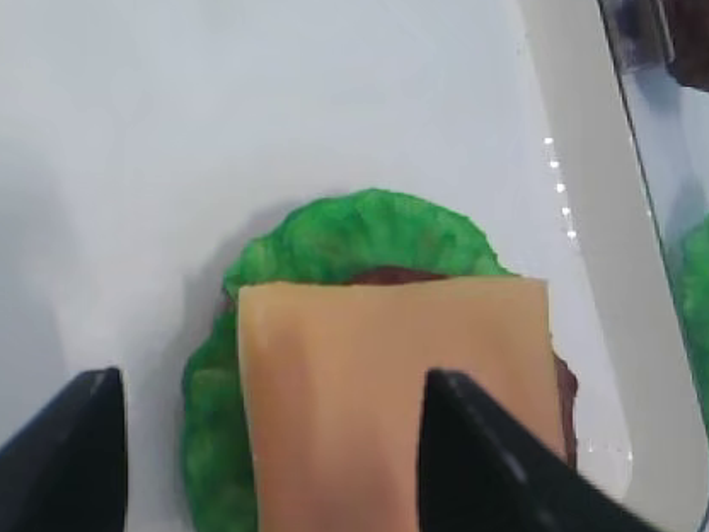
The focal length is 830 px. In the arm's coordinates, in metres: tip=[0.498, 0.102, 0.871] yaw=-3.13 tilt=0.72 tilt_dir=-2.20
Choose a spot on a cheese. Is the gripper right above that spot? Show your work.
Cheese: pixel (396, 454)
Spot straight below the gripper: (95, 389)
Offset right in the image: about 0.054 m
Offset up in the image: about -0.015 m
Image right, in the arm's axes = (cos(yaw), sin(yaw)) = (cos(-3.13), sin(-3.13)) = (-1.000, -0.012)
Image up, in the arm's axes = (-sin(yaw), cos(yaw)) = (0.012, -1.000)
Move = offset right * image right + offset up * image up = 0.054 * (-1.000, -0.012) + (-0.015) * (0.012, -1.000) = (-0.054, 0.014) m
Goal = tip + move = (0.498, 0.102) + (-0.054, 0.014) = (0.444, 0.116) m
Length of the move = sqrt((-0.054)^2 + 0.014^2) = 0.056 m
Lined up (within 0.02 m)? 0.056 >= 0.02, so no
